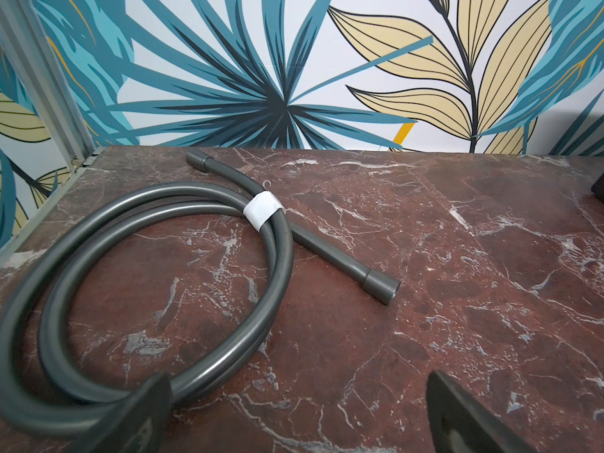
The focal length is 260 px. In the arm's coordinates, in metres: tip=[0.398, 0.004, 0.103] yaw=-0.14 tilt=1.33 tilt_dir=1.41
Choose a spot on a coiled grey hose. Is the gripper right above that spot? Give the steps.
Coiled grey hose: at (149, 292)
Where the gripper would land: (282, 447)
Offset right in the image ≈ -0.116 m
Offset up in the image ≈ 0.096 m
Image right, in the arm's axes = (cos(yaw), sin(yaw)) = (cos(-0.14), sin(-0.14)) = (0.990, -0.140)
Image up, in the arm's axes = (-sin(yaw), cos(yaw)) = (0.140, 0.990)
Move = offset right · image right + offset up · image up = -0.116 · (0.990, -0.140) + 0.096 · (0.140, 0.990) = (-0.101, 0.111) m
New position = tip + move = (0.398, 0.004) + (-0.101, 0.111) = (0.297, 0.115) m
Distance to move = √((-0.101)² + 0.111²) = 0.150 m
Lined up (within 0.02 m)? 0.150 ≥ 0.02, so no
